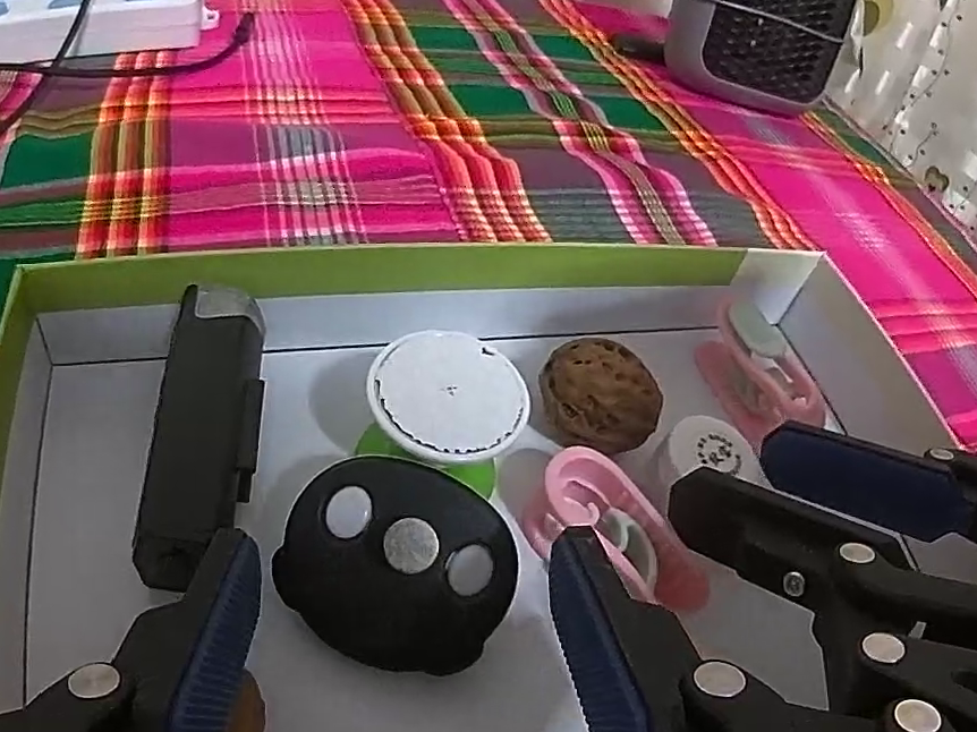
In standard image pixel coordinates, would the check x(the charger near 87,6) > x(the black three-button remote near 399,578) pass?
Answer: no
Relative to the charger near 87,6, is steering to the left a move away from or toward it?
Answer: toward
